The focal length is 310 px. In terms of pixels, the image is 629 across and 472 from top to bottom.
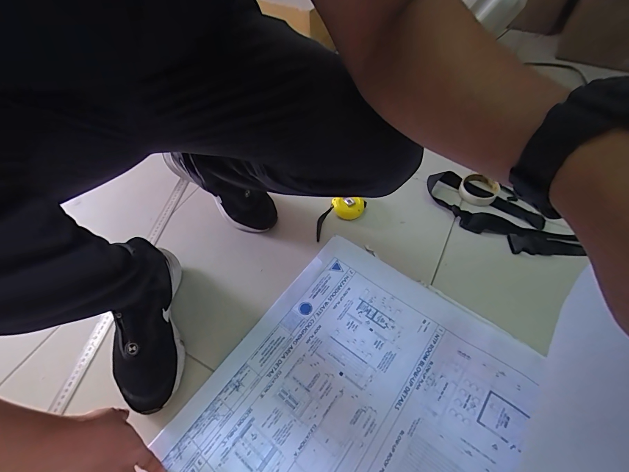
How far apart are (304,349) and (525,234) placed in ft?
1.684

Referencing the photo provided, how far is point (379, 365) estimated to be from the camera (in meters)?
0.531

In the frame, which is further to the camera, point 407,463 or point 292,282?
point 292,282

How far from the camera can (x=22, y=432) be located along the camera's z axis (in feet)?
0.976

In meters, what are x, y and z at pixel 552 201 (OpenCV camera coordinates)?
(0.126, -0.018, 0.167)

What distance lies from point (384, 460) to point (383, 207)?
1.607ft

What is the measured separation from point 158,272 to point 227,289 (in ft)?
0.469

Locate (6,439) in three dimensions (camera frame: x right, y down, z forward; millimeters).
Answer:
(-280, 185, 284)

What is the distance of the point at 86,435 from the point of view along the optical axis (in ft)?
1.132

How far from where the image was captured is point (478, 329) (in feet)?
1.830

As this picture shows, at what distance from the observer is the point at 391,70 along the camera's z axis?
25.9 cm

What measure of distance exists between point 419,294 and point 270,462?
1.228 feet

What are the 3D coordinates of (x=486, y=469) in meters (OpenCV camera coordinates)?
(0.240, 0.326, 0.436)

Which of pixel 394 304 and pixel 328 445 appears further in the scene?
pixel 394 304

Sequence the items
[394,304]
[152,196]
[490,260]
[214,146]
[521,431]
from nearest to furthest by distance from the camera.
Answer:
[214,146], [521,431], [394,304], [490,260], [152,196]

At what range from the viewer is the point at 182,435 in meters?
0.486

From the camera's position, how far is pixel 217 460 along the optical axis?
18.26 inches

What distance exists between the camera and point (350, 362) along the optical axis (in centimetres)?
53.6

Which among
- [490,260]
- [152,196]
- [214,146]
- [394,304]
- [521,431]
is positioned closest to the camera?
[214,146]

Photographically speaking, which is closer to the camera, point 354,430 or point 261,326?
point 354,430

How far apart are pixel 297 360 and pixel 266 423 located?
0.104 metres

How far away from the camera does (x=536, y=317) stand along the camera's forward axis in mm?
616

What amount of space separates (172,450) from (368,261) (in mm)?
459
